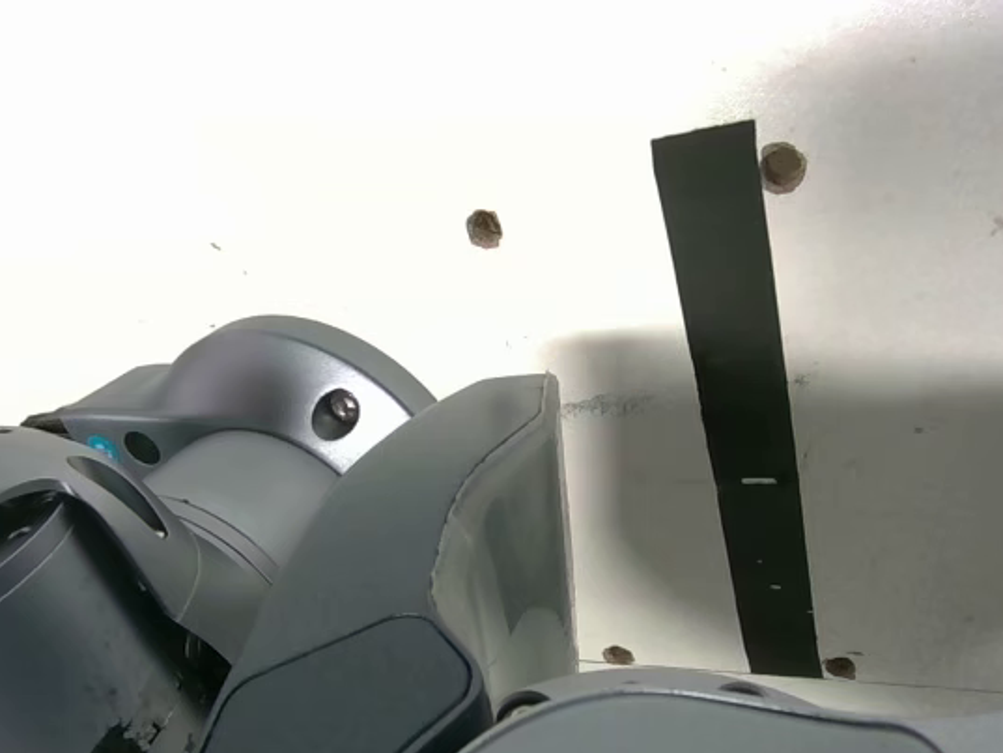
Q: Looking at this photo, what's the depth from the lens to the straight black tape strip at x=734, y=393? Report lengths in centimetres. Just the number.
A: 17
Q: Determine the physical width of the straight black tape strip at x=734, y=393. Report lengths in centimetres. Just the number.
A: 2
